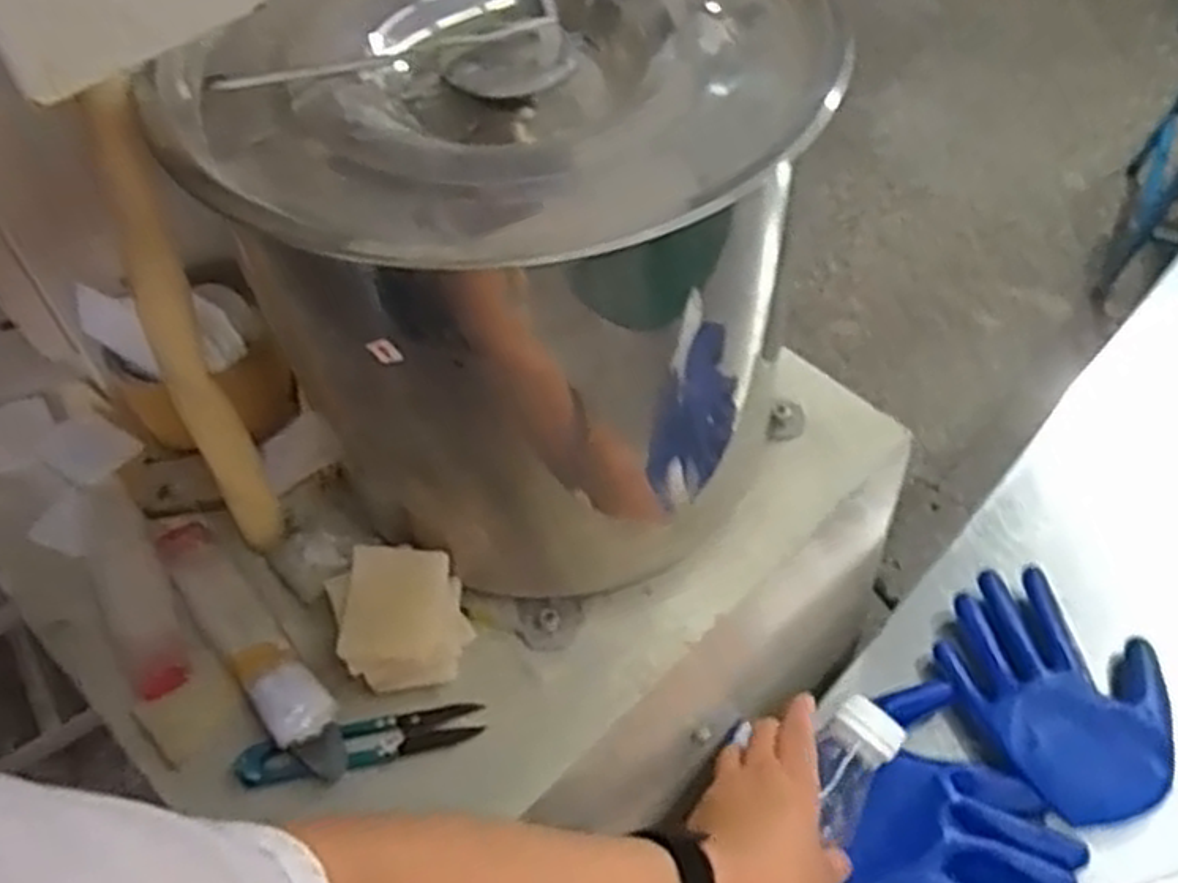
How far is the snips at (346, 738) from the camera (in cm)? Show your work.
Opposite edges: (235, 776), (480, 715)
Physical size ≈ 11.6 cm
Size in pixels = √((480 - 235)² + (776 - 715)²) = 252 px
Focal length ≈ 1080 px
Depth = focal length × physical size / size in pixels = 1080 × 11.6 / 252 = 49.7 cm
